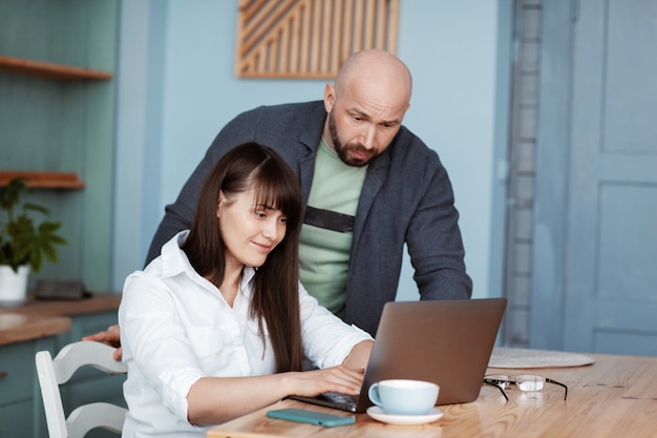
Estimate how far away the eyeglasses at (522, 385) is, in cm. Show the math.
Opposite edges: (483, 379), (568, 390)
True size: about 16.8 cm
Apparent size = sqrt((568 - 483)^2 + (390 - 379)^2) = 86 px
Focal length: about 1050 px
Depth = focal length * true size / apparent size = 1050 * 16.8 / 86 = 205.1 cm
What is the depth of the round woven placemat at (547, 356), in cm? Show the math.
Opposite edges: (490, 357), (594, 360)
True size: about 24.7 cm
Apparent size = sqrt((594 - 490)^2 + (360 - 357)^2) = 104 px
Depth = focal length * true size / apparent size = 1050 * 24.7 / 104 = 249.4 cm
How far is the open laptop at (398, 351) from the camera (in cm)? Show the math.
Opposite edges: (291, 398), (480, 390)
True size: about 32.5 cm
Apparent size = sqrt((480 - 291)^2 + (398 - 390)^2) = 189 px
Depth = focal length * true size / apparent size = 1050 * 32.5 / 189 = 180.6 cm
